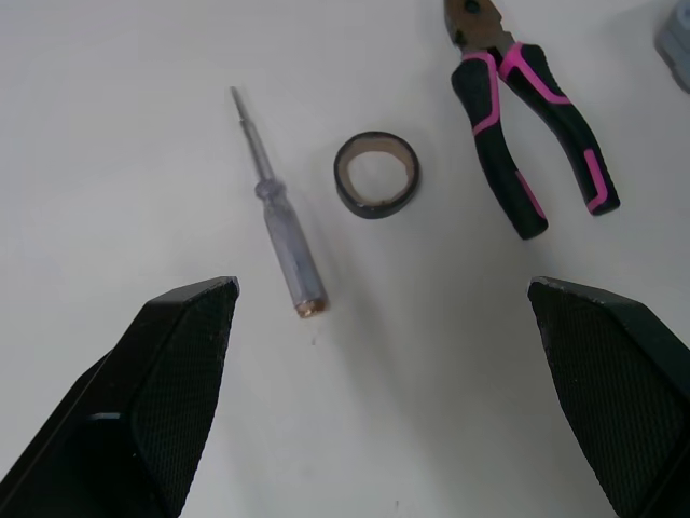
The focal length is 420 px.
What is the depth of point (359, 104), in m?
0.22
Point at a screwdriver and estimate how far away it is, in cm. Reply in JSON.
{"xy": [288, 240], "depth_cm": 19.7}
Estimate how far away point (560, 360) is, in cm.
8.7
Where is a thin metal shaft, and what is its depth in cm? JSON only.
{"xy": [264, 172], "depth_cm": 20.9}
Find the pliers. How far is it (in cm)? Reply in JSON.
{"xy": [492, 56], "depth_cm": 21.8}
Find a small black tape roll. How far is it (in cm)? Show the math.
Location: (372, 140)
Endpoints: (335, 175), (419, 175)
Size in pixels = 419 - 335 = 84 px
Real size ~ 4.1 cm
Distance from the camera = focal length * real size / size in pixels = 420 * 4.1 / 84 = 20.5 cm
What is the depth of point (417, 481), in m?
0.17
